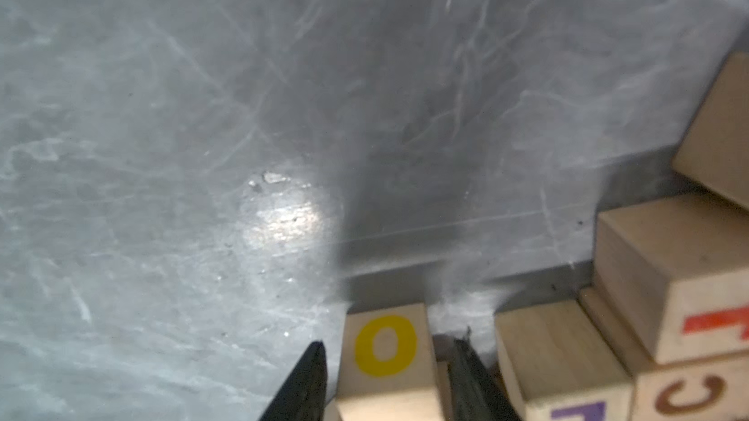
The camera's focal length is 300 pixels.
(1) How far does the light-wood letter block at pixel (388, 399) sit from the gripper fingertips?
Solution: 11mm
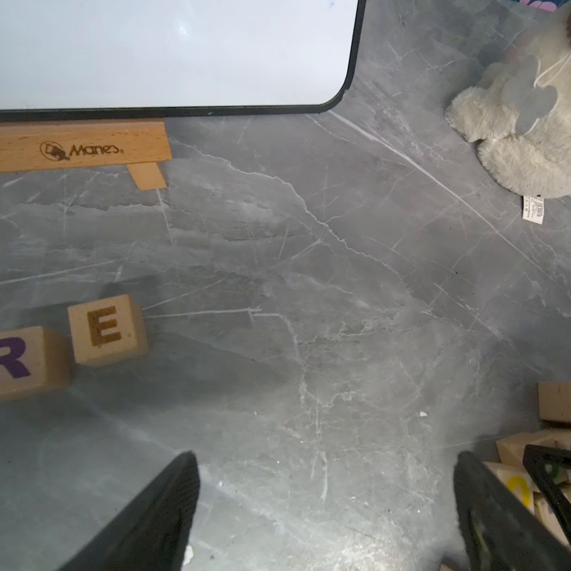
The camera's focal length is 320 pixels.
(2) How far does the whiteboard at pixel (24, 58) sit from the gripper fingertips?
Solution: 222mm
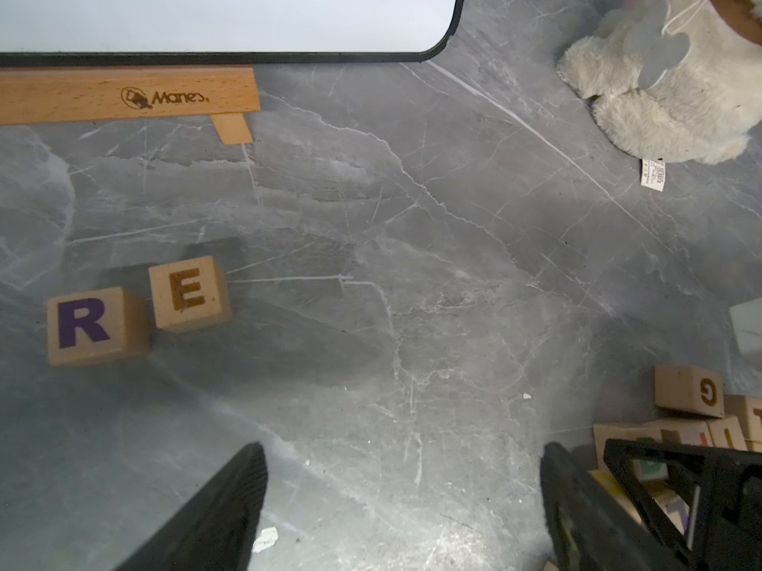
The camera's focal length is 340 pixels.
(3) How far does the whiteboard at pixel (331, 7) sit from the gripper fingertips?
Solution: 208mm
